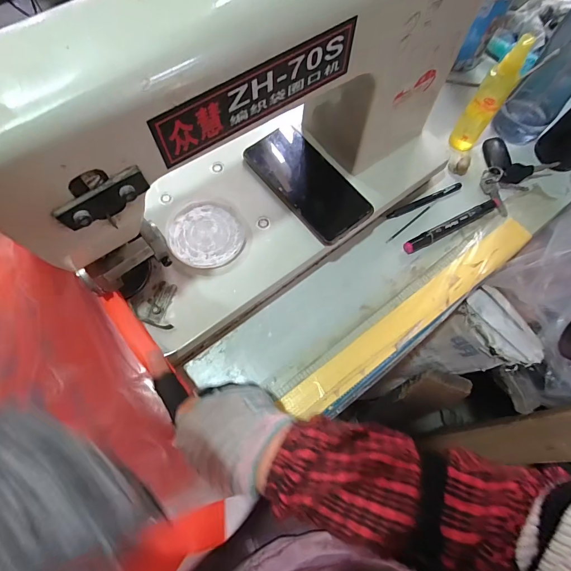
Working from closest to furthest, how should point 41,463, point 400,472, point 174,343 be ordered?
point 41,463
point 400,472
point 174,343

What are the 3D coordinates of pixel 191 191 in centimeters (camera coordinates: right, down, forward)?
(-11.7, -11.7, 44.7)

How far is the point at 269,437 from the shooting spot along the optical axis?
11.13 inches

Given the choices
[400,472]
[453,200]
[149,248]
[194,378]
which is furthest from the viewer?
[453,200]

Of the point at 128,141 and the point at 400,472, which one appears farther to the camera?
the point at 400,472

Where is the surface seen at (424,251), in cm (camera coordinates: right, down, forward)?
(18.5, -4.6, 47.8)

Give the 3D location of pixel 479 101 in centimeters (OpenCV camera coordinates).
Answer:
(25.9, -24.5, 48.0)

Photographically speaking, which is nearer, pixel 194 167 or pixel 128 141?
pixel 128 141

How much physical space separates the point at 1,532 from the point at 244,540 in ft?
1.550

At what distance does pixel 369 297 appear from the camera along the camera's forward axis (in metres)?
0.462

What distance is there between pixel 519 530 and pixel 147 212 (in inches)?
17.56

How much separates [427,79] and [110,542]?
453mm

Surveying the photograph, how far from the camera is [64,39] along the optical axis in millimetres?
194

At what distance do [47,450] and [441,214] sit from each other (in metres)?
0.497

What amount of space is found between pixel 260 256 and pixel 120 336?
6.83 inches

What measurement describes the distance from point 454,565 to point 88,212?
332 millimetres

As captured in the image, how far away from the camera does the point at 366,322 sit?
1.484 feet

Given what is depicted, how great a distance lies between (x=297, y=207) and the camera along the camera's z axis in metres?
0.430

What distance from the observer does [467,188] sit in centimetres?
51.5

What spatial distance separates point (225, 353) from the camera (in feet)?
1.422

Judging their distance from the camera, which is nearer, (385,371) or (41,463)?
(41,463)

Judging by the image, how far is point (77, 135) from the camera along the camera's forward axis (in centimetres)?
19.3

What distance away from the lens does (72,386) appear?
360 millimetres
